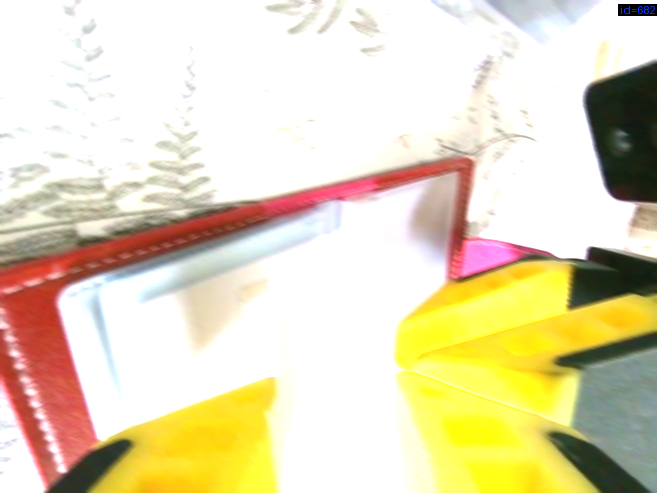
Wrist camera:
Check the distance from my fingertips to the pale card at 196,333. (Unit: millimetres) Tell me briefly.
36 mm in a straight line.
